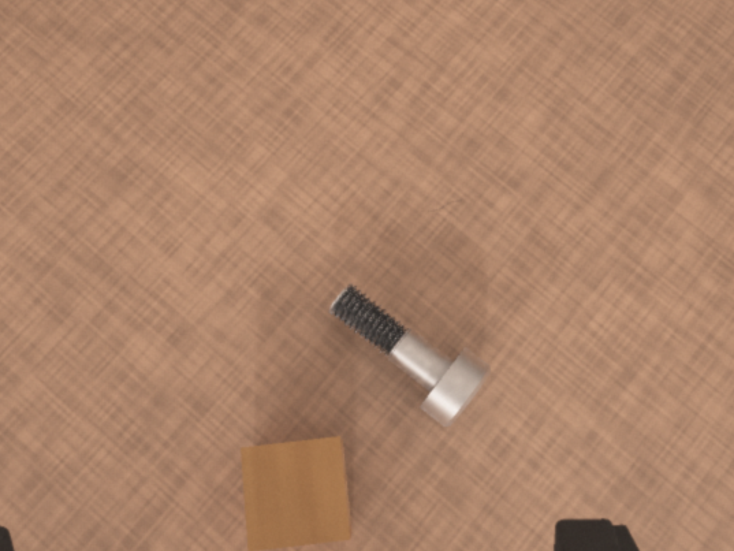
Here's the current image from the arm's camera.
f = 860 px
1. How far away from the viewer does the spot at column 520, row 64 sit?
24 centimeters
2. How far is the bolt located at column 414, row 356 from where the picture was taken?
21 centimeters
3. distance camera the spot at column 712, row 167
24 centimeters
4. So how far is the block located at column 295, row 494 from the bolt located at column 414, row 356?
4 centimeters
